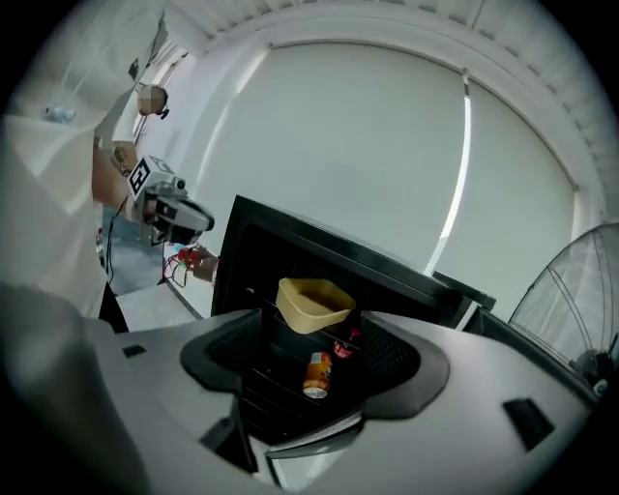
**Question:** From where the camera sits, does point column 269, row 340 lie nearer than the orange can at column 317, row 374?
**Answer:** no

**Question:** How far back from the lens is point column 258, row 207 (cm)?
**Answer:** about 20.5 centimetres

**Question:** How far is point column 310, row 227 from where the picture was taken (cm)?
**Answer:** about 18.5 centimetres

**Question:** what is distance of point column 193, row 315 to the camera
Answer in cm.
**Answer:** about 93.3 centimetres

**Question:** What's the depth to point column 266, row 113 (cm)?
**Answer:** about 82.2 centimetres

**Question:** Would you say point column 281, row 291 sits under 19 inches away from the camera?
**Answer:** yes

